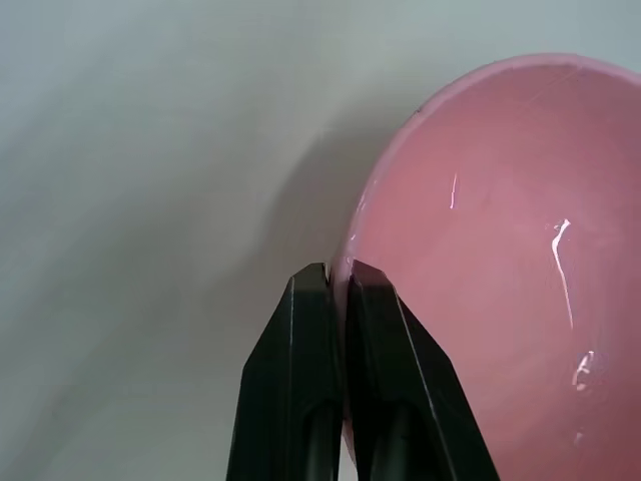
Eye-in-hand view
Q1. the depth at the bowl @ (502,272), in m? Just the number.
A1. 0.139

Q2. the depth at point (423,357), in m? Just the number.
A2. 0.065

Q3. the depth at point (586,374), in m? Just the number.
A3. 0.147

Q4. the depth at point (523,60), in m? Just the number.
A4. 0.084

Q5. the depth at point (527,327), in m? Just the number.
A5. 0.144

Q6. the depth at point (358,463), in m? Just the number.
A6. 0.070

